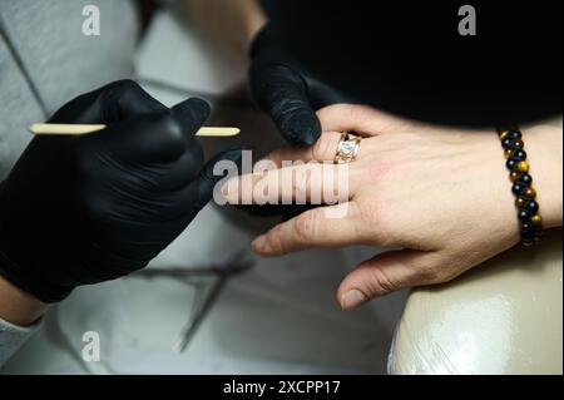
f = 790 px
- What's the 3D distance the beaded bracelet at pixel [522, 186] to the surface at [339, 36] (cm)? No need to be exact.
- 14 cm.
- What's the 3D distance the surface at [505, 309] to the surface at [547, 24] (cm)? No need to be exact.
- 17 cm.
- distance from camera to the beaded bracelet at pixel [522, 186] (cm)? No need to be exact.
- 47 cm.
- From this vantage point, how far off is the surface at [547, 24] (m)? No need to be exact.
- 0.47 m.
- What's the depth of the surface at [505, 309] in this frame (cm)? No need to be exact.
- 47 cm.
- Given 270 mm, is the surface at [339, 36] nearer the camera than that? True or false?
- False.
